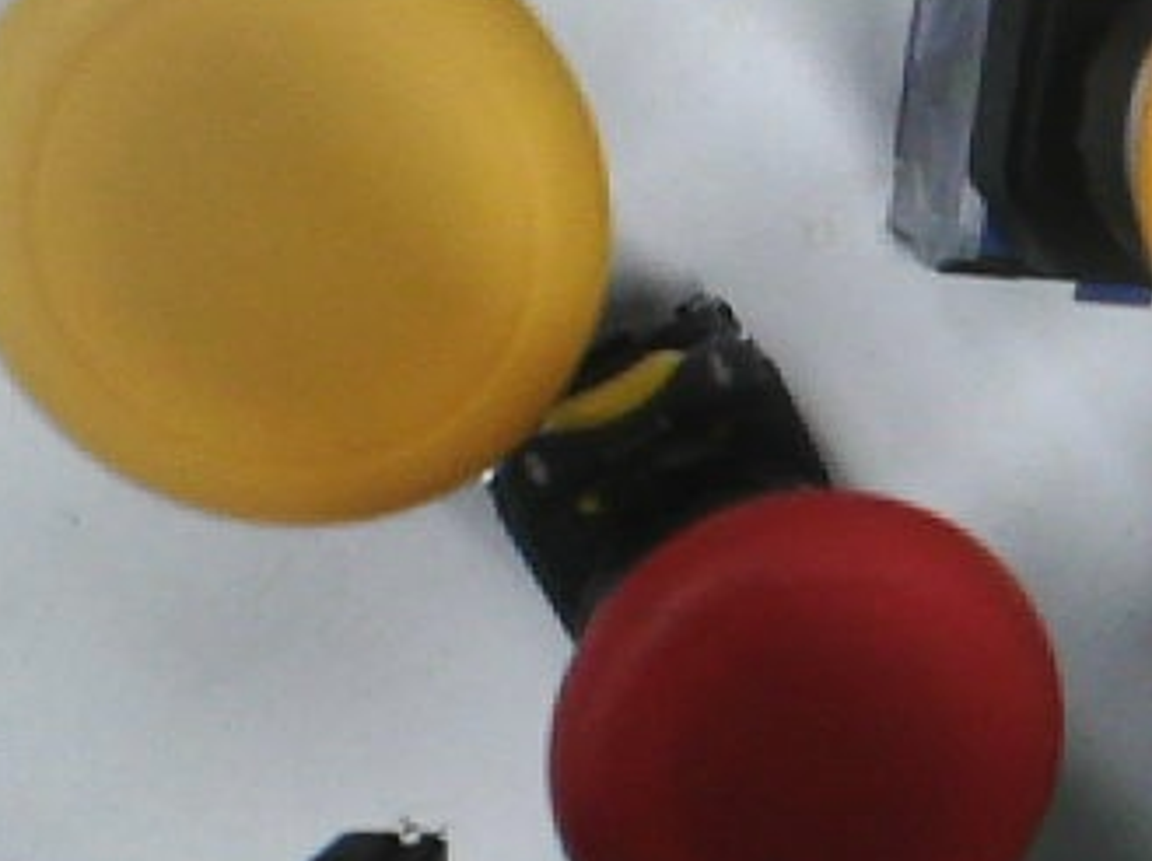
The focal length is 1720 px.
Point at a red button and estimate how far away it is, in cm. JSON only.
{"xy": [807, 715], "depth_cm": 12.3}
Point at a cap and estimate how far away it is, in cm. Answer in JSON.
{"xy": [285, 190], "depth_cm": 10.4}
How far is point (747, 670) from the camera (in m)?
0.121
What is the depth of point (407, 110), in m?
0.104
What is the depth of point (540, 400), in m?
0.113
